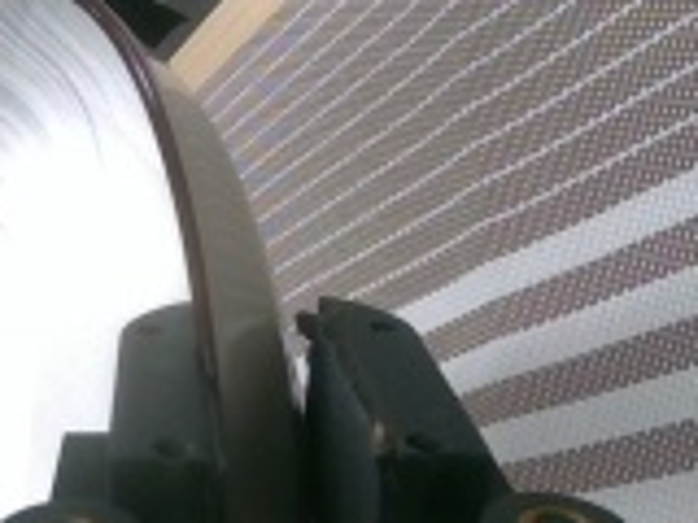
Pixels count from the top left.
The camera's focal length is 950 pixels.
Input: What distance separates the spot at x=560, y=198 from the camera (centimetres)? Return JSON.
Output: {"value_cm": 26.8}
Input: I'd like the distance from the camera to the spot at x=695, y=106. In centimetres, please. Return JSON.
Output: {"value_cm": 24.4}
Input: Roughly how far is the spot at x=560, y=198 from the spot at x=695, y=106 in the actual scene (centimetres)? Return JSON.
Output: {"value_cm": 4.0}
